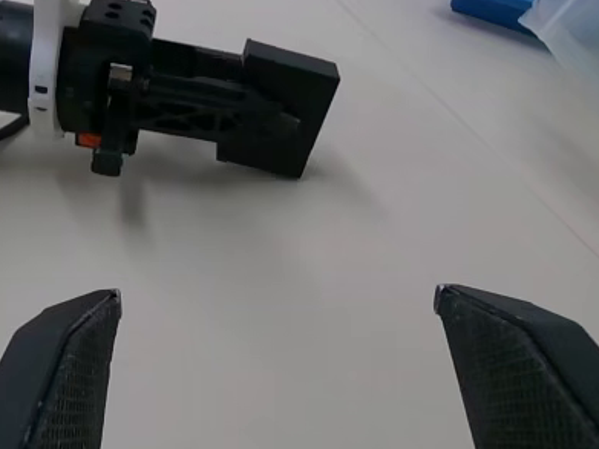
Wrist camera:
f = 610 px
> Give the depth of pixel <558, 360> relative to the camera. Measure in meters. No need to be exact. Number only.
0.08
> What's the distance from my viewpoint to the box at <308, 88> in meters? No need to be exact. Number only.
0.28
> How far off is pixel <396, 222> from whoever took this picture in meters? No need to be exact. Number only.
0.30
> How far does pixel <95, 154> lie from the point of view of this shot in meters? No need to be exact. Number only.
0.25
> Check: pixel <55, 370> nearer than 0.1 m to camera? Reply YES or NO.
YES.
